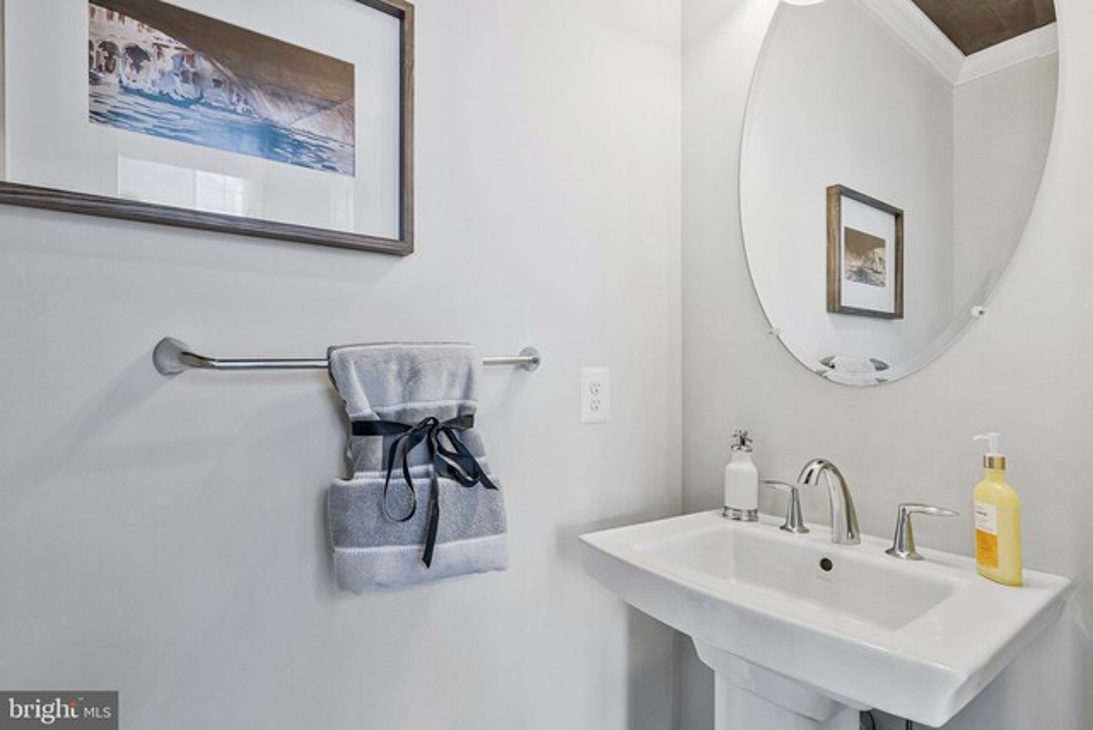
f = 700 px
In reality, the folded gray towel at 369,455 is 24.3 centimetres wide.
From one end to the other, the white ceramic soap dispenser at 742,481 is roughly 17.7 centimetres.
The true width of the yellow soap dispenser at 998,518 is 6.6 centimetres.
The actual distance between the yellow soap dispenser at 998,518 and the white ceramic soap dispenser at 742,481 is close to 45.3 centimetres.
Between the white ceramic soap dispenser at 742,481 and the chrome towel bar, the lens is nearest to the chrome towel bar.
Based on the photo, the length of the folded gray towel at 369,455 is estimated at 37.0 centimetres.
The span of the chrome towel bar along its longest direction is 54.8 centimetres.
